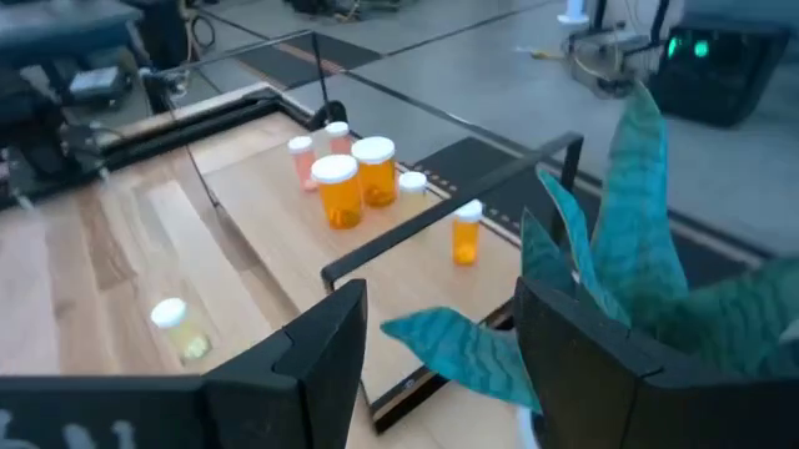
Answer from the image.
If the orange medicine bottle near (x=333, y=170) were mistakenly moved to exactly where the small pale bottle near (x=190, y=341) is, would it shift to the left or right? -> Left.
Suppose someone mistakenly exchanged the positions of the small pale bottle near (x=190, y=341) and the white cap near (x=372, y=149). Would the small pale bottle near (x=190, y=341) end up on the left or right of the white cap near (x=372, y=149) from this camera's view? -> Right.
